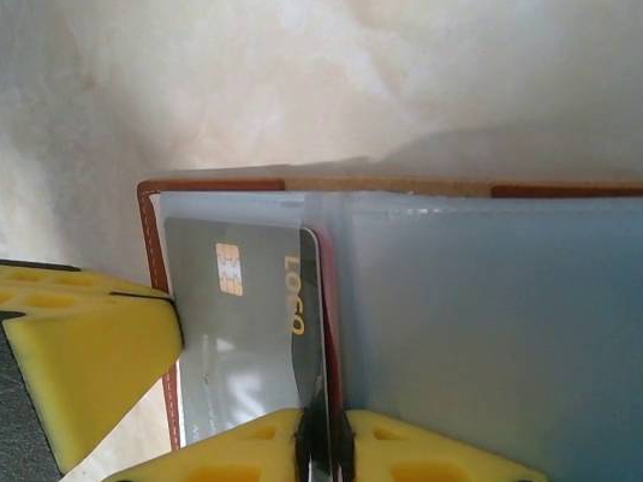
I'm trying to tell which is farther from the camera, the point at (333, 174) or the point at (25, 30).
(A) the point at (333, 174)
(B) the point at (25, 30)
B
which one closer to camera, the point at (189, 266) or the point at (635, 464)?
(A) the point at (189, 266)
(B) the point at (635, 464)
B
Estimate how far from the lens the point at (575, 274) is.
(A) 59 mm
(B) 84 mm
A
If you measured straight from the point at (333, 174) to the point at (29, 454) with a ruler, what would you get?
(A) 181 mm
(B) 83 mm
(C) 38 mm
B
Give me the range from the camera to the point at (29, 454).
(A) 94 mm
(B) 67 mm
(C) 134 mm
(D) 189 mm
A
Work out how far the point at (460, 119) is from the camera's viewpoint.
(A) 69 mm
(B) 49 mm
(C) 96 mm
A
